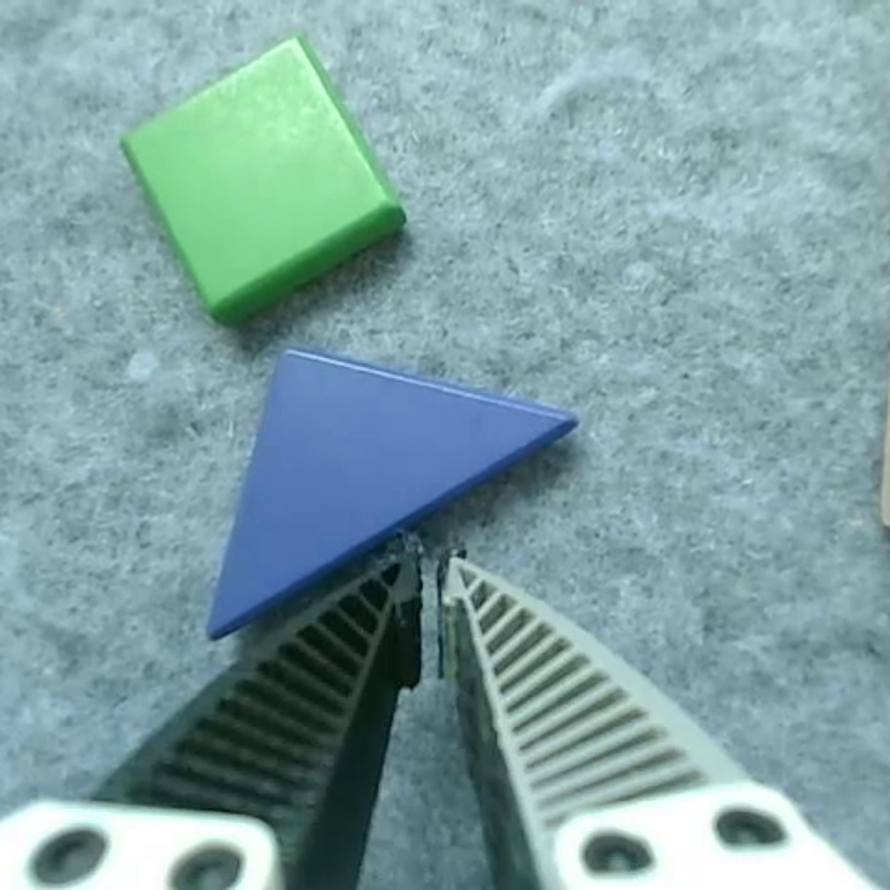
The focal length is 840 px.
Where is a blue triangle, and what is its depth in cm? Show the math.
Position in the image: (364, 462)
Edges: (288, 349), (396, 533)
Size in pixels = √((396 − 288)² + (533 − 349)²) = 213 px
Real size ≈ 3.3 cm
Distance from the camera = focal length × real size ÷ size in pixels = 840 × 3.3 ÷ 213 = 13.0 cm
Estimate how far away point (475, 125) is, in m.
0.141
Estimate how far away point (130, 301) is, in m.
0.143
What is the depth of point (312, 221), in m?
0.133
